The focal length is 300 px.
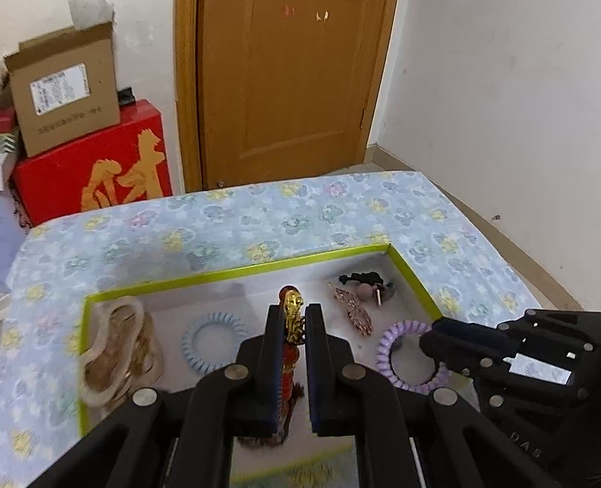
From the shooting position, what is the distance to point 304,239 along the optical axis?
1.031ft

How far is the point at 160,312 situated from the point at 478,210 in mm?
1298

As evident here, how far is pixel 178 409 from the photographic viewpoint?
0.068 m

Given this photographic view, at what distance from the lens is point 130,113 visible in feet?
1.962

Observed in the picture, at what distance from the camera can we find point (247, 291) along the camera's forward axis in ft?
0.818

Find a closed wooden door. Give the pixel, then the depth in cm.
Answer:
(291, 49), 82.0 cm

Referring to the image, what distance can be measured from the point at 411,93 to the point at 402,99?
0.213 ft

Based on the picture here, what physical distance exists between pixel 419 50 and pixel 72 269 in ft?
4.590

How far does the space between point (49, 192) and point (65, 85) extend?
243 mm

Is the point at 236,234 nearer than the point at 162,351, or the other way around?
the point at 162,351

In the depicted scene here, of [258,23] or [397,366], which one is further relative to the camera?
[258,23]

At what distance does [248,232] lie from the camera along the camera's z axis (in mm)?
312

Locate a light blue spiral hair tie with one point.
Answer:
(215, 342)

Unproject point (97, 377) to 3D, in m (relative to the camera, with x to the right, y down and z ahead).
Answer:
(-0.132, 0.089, 0.147)

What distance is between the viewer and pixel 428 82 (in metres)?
1.070

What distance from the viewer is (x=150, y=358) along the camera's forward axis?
0.183 metres

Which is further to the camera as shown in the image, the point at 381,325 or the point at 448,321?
the point at 381,325

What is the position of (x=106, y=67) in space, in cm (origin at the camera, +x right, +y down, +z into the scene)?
(-40.7, -37.0, 44.6)

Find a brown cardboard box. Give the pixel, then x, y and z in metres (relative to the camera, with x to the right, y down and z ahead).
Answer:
(64, 97), at (-0.488, -0.301, 0.415)

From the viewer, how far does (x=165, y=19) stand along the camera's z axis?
0.557m
